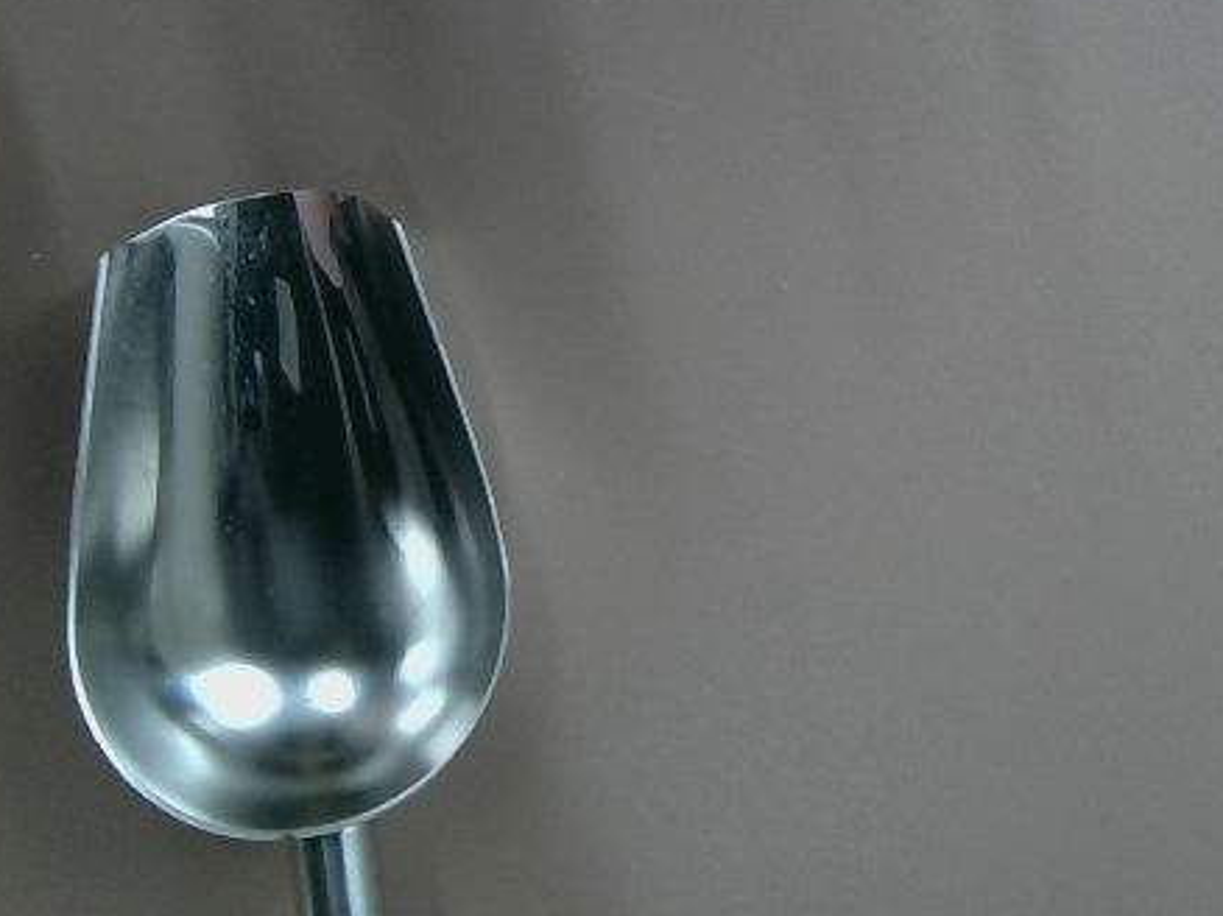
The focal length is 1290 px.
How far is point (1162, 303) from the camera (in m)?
0.34
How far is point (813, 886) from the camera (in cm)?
34.4
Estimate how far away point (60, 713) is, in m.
0.33
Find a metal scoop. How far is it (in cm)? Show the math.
Pixel: (291, 585)
Endpoints: (71, 610), (506, 610)
Size in pixels = 506 - 71 = 435 px
Actual size ≈ 9.7 cm
Distance from the camera = focal length × actual size / size in pixels = 1290 × 9.7 / 435 = 28.8 cm
